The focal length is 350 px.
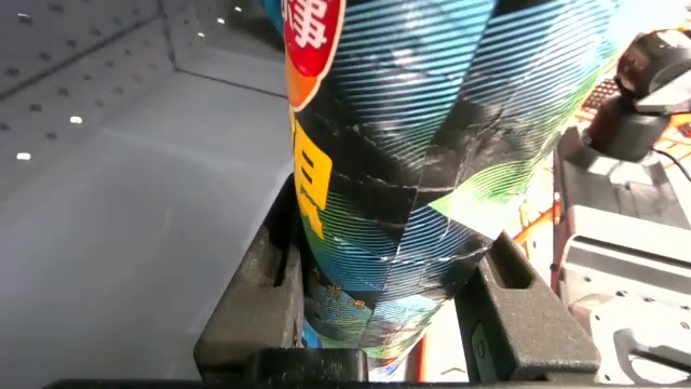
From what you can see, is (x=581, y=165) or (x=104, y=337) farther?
(x=581, y=165)

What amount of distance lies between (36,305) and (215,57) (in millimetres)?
277

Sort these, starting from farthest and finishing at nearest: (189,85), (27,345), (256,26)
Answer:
(256,26) > (189,85) > (27,345)

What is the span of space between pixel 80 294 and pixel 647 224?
0.562 m

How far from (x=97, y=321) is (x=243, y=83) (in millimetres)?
240

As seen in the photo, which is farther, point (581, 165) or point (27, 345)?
point (581, 165)

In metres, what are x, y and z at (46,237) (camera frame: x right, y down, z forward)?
(-0.174, 0.021, 0.204)

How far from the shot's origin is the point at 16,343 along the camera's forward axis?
168mm

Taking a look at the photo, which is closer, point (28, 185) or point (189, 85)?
point (28, 185)

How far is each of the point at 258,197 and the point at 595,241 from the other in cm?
39.7

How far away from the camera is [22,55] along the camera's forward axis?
0.753 feet

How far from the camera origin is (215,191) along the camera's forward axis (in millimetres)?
248

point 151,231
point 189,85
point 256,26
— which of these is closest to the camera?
point 151,231

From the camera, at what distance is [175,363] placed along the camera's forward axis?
0.174 m

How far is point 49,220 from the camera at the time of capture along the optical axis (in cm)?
21.0

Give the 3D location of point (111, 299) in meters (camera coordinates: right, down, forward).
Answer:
(-0.126, 0.053, 0.188)

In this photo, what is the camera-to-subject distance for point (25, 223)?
0.207 meters

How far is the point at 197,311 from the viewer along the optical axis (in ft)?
0.633

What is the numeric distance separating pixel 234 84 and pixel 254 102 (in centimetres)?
3.5

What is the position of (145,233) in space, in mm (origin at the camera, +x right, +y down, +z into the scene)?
(-124, 21, 217)

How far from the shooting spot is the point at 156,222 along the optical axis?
0.734 ft

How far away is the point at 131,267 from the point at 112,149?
0.106 metres

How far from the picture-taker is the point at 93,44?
27.5cm
